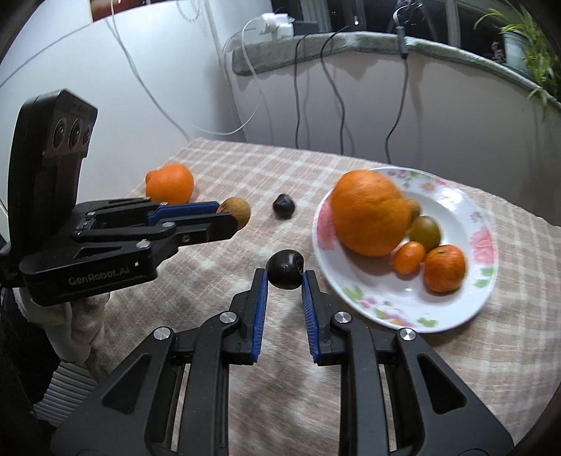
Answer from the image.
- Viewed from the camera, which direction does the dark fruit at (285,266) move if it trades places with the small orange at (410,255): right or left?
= right
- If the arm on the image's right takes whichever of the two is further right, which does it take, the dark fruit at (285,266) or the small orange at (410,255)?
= the small orange
